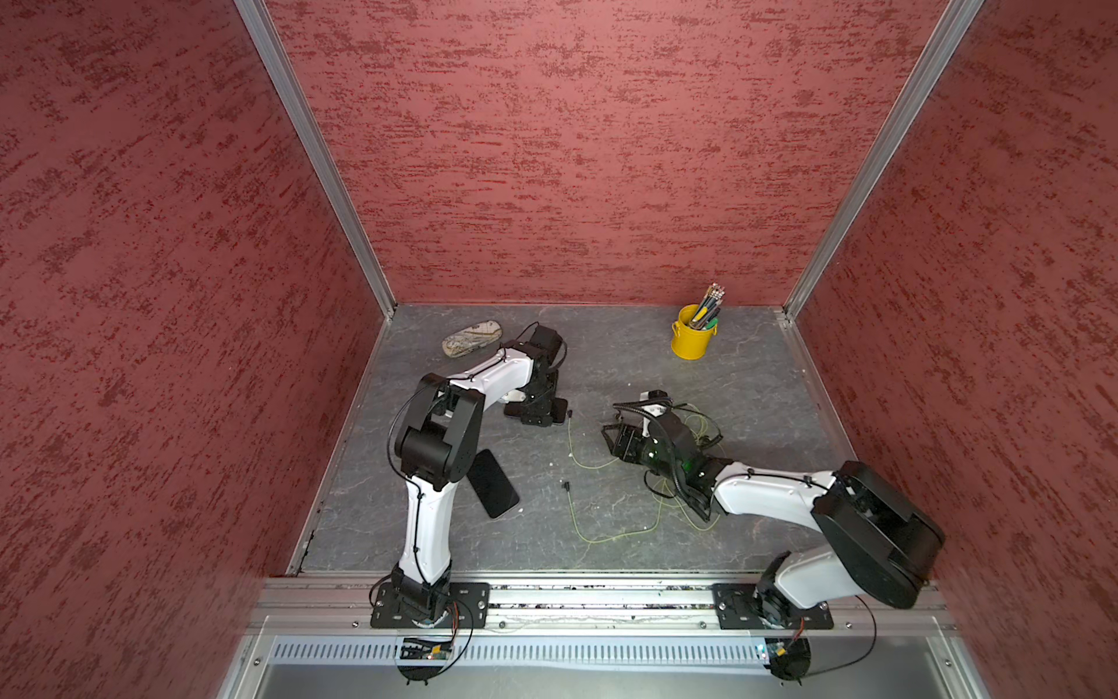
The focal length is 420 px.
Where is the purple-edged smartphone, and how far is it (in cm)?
(499, 495), 91.3 cm
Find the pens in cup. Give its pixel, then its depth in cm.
(706, 316), 104.7 cm
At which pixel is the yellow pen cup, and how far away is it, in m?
(690, 343), 1.095 m
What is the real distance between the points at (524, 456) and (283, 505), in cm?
47.7
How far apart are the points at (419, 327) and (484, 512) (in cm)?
57.0
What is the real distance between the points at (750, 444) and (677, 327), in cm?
32.6
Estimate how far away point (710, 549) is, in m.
0.83
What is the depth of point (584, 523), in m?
0.85
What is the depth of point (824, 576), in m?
0.56
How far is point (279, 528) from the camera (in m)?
0.81
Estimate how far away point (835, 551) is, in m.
0.54
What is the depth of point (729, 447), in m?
0.97
